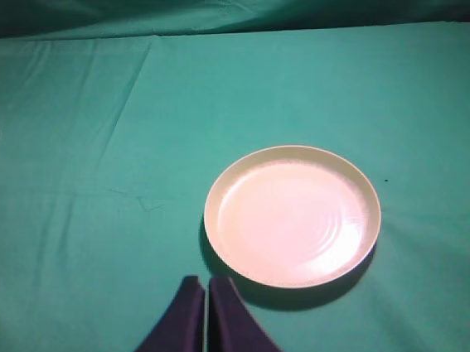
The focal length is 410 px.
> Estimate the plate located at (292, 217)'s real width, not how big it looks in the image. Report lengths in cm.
~18.6cm
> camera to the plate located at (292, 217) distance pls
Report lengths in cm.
~46.1cm
